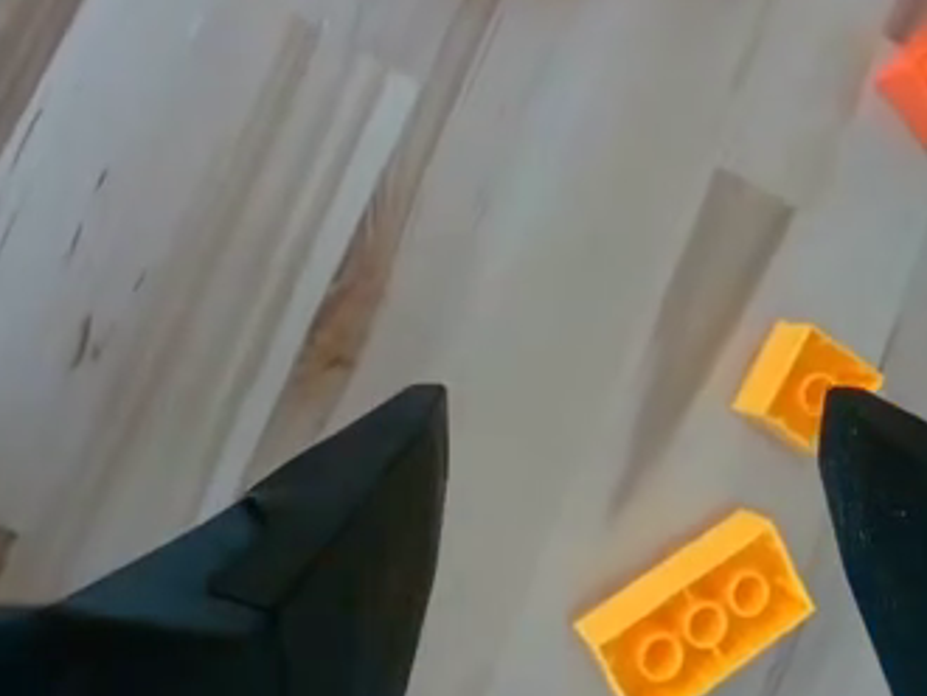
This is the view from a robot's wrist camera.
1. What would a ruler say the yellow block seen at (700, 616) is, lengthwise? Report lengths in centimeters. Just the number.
6.4
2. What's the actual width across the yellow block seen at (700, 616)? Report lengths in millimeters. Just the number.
38
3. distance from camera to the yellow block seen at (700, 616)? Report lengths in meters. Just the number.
0.265
